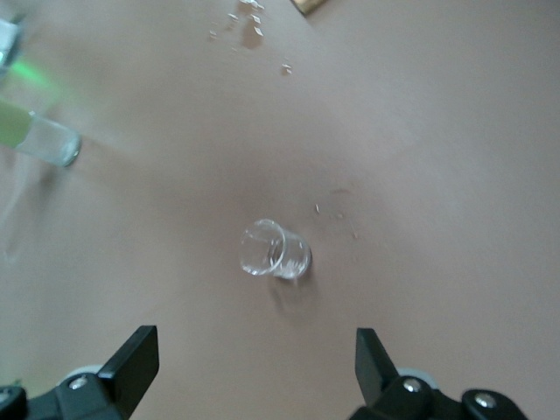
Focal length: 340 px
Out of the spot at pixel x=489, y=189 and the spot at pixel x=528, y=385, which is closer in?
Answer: the spot at pixel x=528, y=385
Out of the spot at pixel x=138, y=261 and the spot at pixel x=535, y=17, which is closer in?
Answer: the spot at pixel x=535, y=17
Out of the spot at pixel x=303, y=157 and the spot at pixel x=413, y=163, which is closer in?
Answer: the spot at pixel x=413, y=163
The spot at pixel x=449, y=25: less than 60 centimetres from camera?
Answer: yep
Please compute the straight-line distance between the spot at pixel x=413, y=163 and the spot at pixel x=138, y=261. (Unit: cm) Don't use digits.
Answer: thirty-six centimetres
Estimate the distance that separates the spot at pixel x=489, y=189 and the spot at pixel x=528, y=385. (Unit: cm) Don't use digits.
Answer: fourteen centimetres
